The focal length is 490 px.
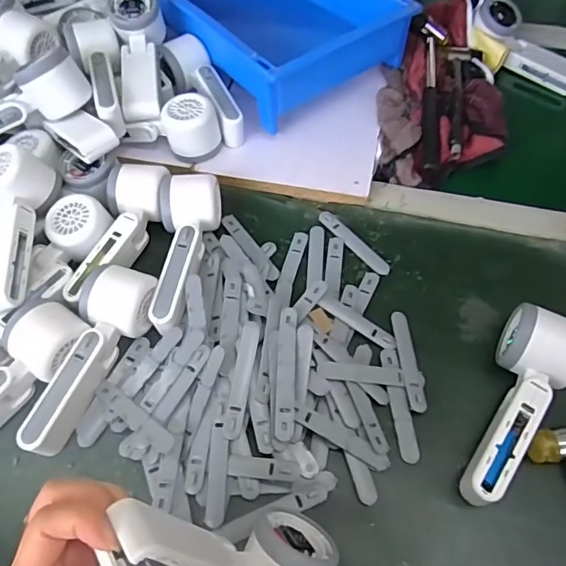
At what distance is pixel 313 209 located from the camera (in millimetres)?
528

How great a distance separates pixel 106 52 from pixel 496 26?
493 mm

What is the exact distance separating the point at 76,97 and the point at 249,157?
0.190 meters

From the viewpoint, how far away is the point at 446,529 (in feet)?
1.245

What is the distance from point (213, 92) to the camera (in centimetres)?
55.4

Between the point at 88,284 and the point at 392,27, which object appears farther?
the point at 392,27

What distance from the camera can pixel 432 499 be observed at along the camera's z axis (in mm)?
389

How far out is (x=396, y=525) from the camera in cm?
38.1

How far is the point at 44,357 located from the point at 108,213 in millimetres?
151

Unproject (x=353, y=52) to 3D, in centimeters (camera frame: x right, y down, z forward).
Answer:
(7.8, -25.6, 54.0)

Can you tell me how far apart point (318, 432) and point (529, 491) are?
167 mm

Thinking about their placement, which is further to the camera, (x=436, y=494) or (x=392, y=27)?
(x=392, y=27)

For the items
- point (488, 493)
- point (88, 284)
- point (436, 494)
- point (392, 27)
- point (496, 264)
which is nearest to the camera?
point (488, 493)

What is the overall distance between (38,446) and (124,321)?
0.389 ft

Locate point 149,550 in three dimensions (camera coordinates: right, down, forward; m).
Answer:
(-0.064, 0.128, 0.242)

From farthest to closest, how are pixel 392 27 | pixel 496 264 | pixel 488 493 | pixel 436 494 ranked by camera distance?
pixel 392 27 > pixel 496 264 > pixel 436 494 > pixel 488 493

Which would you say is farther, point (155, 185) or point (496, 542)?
point (155, 185)

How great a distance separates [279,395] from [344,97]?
0.381 m

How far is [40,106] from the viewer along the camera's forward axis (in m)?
0.507

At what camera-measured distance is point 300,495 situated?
1.268 ft

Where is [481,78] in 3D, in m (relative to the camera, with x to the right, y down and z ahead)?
(0.253, -0.261, 0.621)

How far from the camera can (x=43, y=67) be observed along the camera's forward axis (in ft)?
1.574

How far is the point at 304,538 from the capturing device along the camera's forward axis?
344 mm
